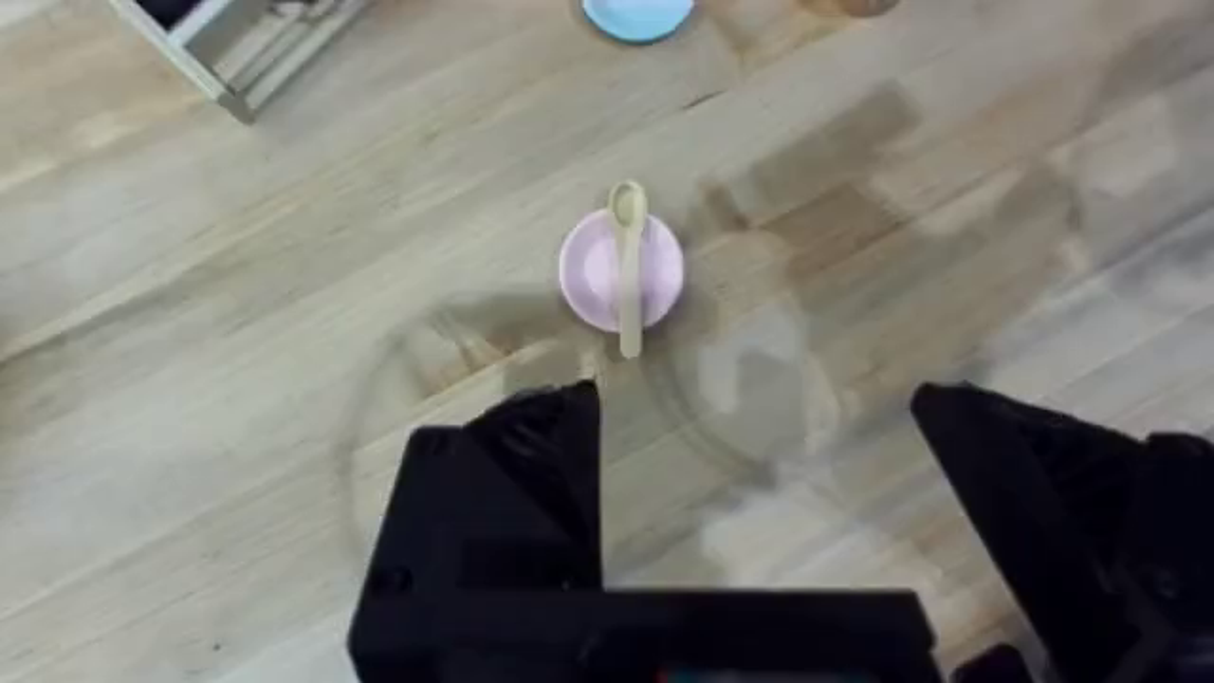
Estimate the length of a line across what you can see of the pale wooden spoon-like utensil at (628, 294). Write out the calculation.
Physical size ≈ 11.1 cm
Opposite edges: (628, 181), (628, 357)
Size in the image = 357 − 181 = 176 px
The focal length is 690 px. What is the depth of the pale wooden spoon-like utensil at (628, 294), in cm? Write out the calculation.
Depth = focal length × physical size ÷ size in the image = 690 × 11.1 ÷ 176 = 43.5 cm
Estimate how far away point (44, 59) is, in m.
0.424
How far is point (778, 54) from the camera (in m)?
0.460
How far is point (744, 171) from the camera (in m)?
0.456
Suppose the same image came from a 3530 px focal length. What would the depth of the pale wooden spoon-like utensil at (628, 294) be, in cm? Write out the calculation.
Depth = focal length × physical size ÷ size in the image = 3530 × 11.1 ÷ 176 = 222.6 cm
